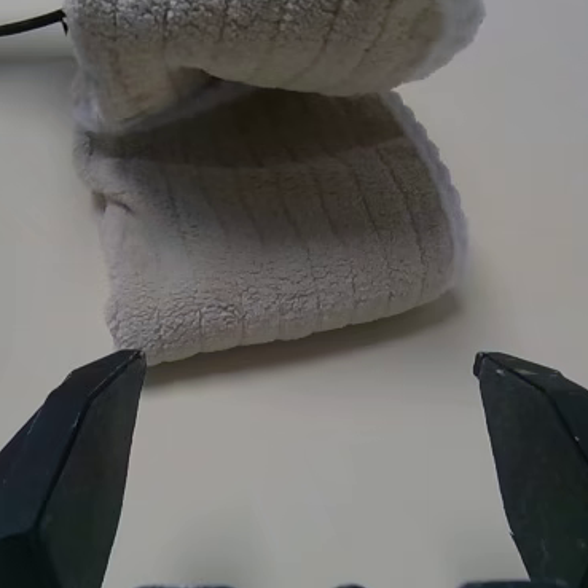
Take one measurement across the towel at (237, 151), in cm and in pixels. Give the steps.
True span ~ 15.3 cm
Edge pixels: (77, 151), (435, 151)
Span in the image = 435 - 77 = 358 px
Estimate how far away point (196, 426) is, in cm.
21.3
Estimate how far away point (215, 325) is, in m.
0.216
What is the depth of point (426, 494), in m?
0.201
